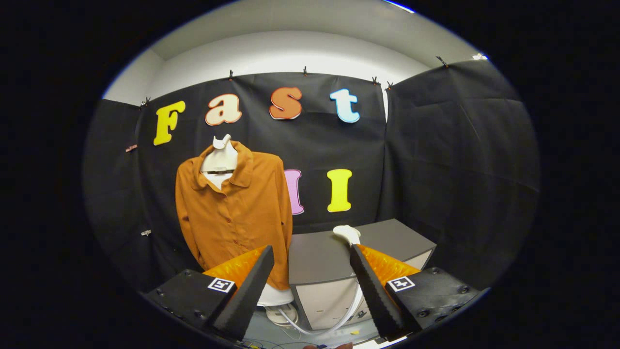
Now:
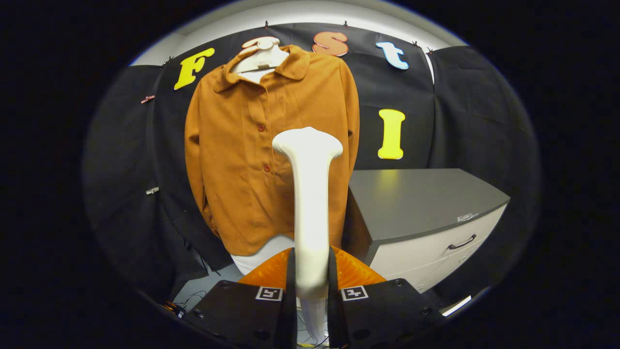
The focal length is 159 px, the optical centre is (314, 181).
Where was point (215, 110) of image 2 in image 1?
[196, 203]
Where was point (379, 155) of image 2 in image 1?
[329, 209]
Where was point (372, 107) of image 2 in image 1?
[321, 170]
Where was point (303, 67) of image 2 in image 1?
[248, 175]
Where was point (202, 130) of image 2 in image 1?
[189, 214]
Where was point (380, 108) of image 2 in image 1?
[328, 170]
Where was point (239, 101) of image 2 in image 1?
[210, 200]
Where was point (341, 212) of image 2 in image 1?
[283, 264]
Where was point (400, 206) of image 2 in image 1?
[312, 268]
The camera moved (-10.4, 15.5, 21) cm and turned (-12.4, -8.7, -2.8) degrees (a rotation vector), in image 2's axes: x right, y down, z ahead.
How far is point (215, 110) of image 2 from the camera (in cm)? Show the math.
Match in image 1: (196, 203)
Lens distortion: too large to triangulate
Depth: about 27.9 cm
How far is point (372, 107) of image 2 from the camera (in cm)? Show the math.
Match in image 1: (321, 170)
Lens distortion: too large to triangulate
Depth: about 68.3 cm
